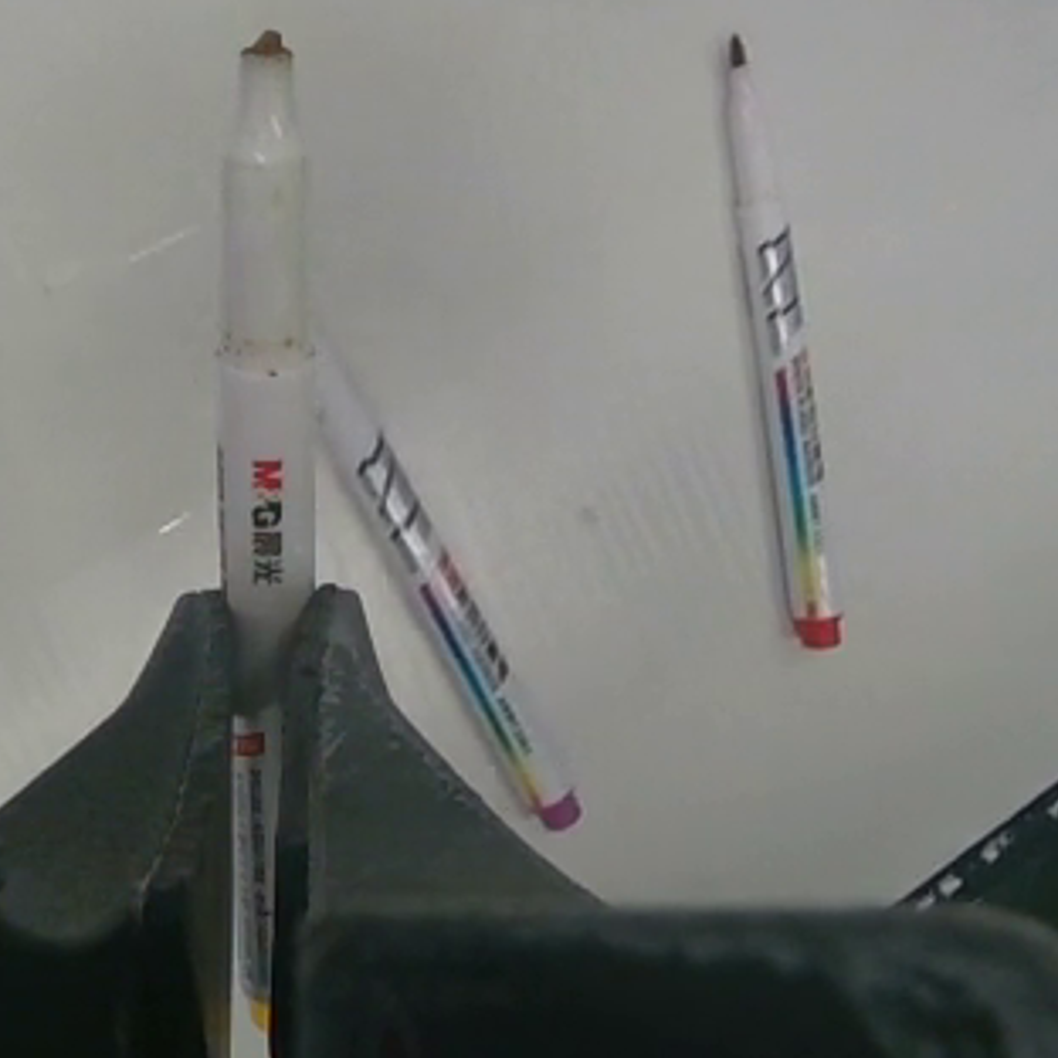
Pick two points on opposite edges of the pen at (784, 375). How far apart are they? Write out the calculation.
Physical span ≈ 13.5 cm
Endpoints: (740, 38), (821, 650)
Apparent span = √((821 − 740)² + (650 − 38)²) = 617 px
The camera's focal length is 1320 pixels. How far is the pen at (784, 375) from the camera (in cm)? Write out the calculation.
Distance = focal length × physical span / apparent span = 1320 × 13.5 / 617 = 28.9 cm
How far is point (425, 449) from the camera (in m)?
0.264
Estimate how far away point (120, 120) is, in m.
0.239
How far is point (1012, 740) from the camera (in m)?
0.325
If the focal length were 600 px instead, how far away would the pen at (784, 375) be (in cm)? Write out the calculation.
Distance = focal length × physical span / apparent span = 600 × 13.5 / 617 = 13.1 cm
